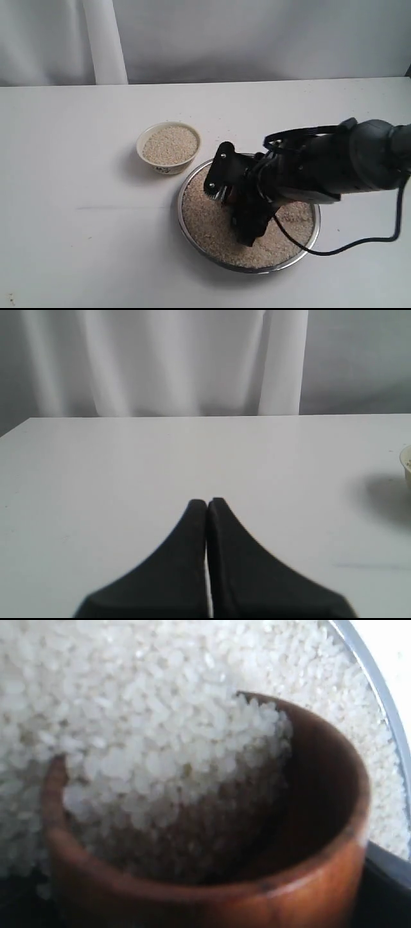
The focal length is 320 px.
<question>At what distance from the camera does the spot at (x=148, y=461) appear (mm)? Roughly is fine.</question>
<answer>506 millimeters.</answer>
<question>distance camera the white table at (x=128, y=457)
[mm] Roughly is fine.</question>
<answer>518 millimeters.</answer>
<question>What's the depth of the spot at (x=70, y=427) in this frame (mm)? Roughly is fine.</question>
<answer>638 millimeters.</answer>
